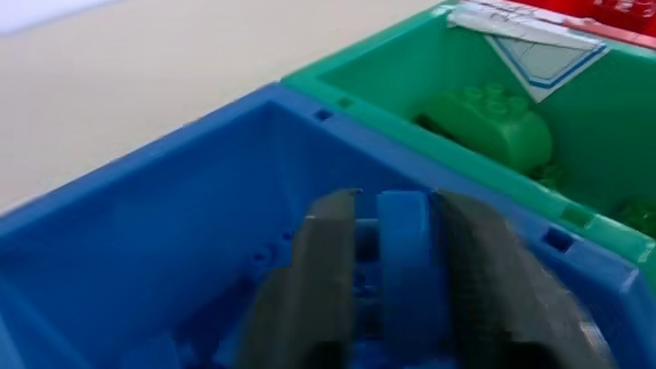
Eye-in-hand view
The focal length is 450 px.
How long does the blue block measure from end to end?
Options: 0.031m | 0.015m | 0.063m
0.031m
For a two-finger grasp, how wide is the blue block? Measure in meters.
0.012m
